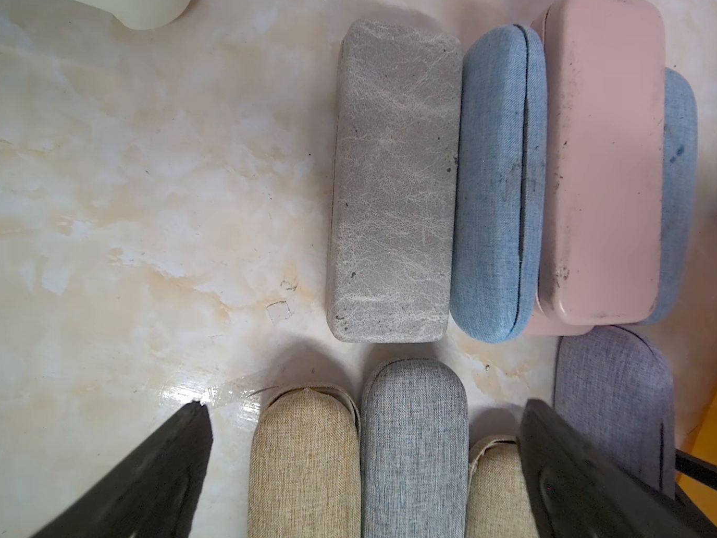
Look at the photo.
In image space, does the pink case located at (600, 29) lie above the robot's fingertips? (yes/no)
Yes.
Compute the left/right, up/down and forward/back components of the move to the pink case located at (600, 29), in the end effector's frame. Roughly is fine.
Move the gripper 12 centimeters to the right, 9 centimeters up and 14 centimeters forward.
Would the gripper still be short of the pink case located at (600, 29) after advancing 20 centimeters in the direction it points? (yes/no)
No
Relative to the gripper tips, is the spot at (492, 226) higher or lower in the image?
In the image, the spot at (492, 226) appears higher than the gripper tips.
